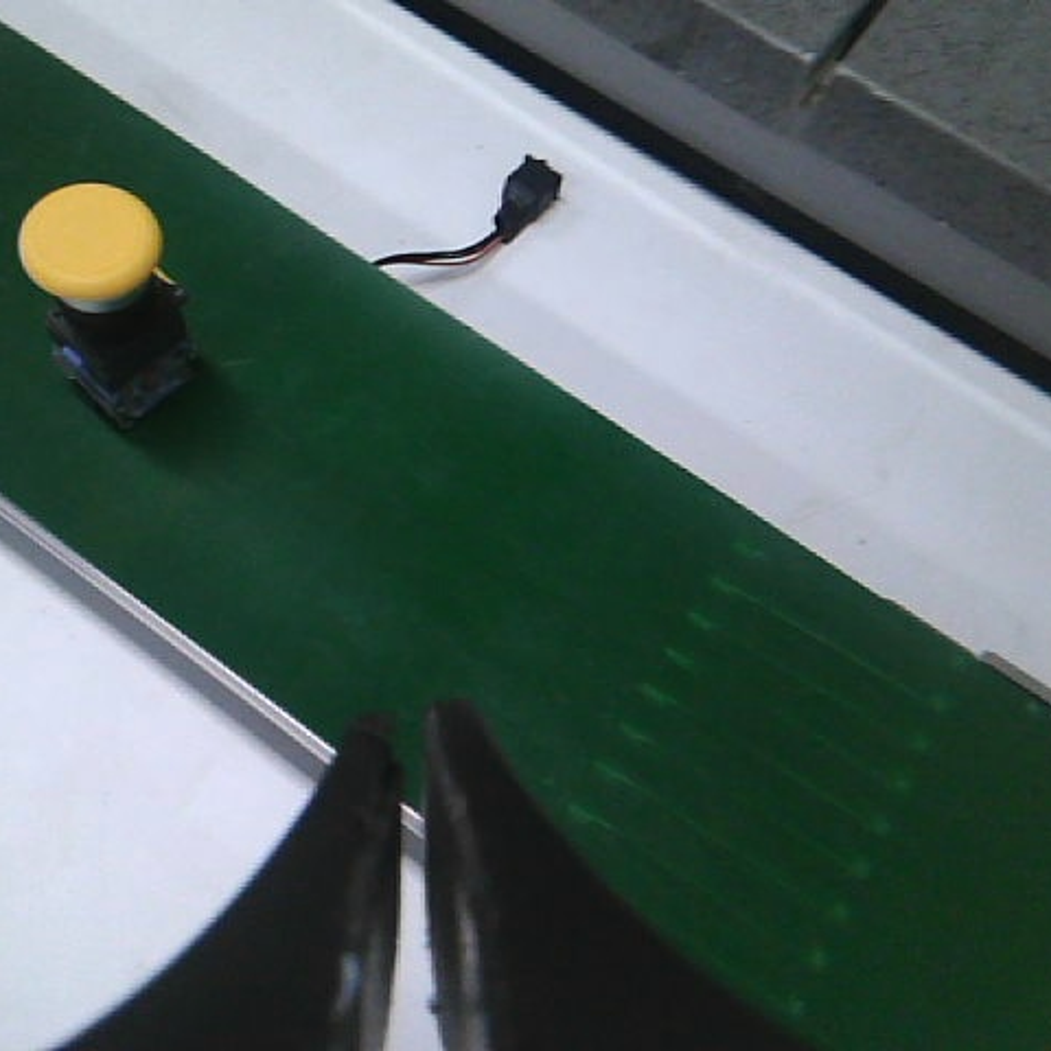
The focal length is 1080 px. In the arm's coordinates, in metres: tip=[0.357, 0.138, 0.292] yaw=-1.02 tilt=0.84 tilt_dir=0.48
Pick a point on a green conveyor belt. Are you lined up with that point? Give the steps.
Green conveyor belt: at (373, 509)
Spot straight below the gripper: (381, 959)
Gap right in the image ~ -0.003 m
Gap up in the image ~ 0.132 m
Image right, in the arm's axes = (cos(yaw), sin(yaw)) = (cos(-1.02), sin(-1.02)) = (0.523, -0.852)
Image up, in the arm's axes = (-sin(yaw), cos(yaw)) = (0.852, 0.523)
Move = gap right * image right + gap up * image up = -0.003 * (0.523, -0.852) + 0.132 * (0.852, 0.523) = (0.111, 0.072) m
New position = tip + move = (0.357, 0.138) + (0.111, 0.072) = (0.468, 0.210) m
Length of the move = sqrt(0.111**2 + 0.072**2) = 0.132 m
Lined up (within 0.02 m)? 0.132 >= 0.02, so no
